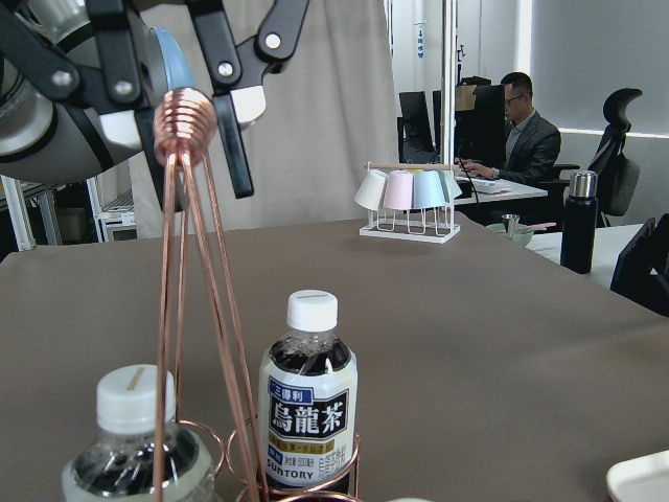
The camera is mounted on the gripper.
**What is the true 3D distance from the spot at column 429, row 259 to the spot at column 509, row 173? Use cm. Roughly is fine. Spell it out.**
one hundred eighty centimetres

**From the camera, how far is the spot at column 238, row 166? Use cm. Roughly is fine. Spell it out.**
seventeen centimetres

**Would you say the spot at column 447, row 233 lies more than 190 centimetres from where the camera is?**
no

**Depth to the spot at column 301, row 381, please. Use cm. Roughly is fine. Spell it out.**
twenty-seven centimetres

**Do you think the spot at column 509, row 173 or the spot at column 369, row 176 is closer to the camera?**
the spot at column 369, row 176

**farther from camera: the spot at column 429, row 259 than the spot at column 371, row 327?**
yes

